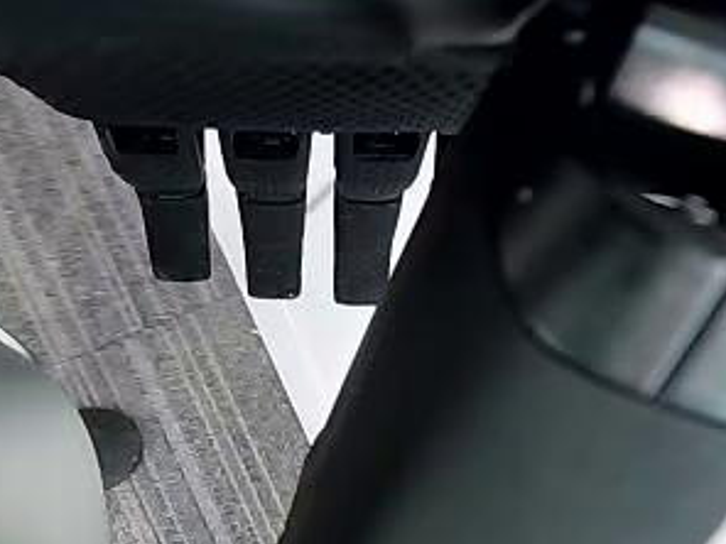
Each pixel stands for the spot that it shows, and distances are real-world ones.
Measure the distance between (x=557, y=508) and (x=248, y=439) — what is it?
61.5 centimetres

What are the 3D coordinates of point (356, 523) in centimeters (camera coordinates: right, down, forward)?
(0.0, 1.7, 4.9)

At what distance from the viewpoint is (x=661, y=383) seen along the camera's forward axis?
4.1 centimetres

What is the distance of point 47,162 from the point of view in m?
0.62

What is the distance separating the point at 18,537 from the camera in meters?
0.08

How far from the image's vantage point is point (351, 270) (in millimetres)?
164

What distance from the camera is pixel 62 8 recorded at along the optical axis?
0.178 feet

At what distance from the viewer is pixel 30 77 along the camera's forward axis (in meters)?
0.07

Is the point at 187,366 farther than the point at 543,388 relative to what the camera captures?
Yes

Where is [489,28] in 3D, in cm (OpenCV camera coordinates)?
(0.9, -1.7, 5.4)

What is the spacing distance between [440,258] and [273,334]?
58.7 centimetres

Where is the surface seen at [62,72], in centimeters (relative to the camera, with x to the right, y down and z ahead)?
(-2.7, -1.8, 6.8)

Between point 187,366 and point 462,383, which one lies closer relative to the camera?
point 462,383

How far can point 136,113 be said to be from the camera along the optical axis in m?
0.08

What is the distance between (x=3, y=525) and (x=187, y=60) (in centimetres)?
5.9

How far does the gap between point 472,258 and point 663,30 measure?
16mm

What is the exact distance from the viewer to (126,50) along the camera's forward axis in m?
0.06

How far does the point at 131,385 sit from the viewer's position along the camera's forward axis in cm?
60.9

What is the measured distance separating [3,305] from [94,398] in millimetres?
106

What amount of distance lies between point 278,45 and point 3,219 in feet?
2.02
